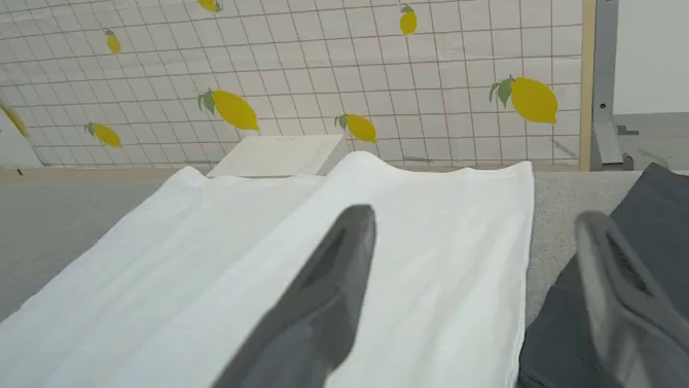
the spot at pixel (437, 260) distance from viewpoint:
32.7 cm
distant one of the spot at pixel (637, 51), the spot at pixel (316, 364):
the spot at pixel (637, 51)
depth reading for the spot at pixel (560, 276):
28.3 cm
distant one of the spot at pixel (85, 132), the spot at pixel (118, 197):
the spot at pixel (85, 132)
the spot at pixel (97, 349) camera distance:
33.9 cm
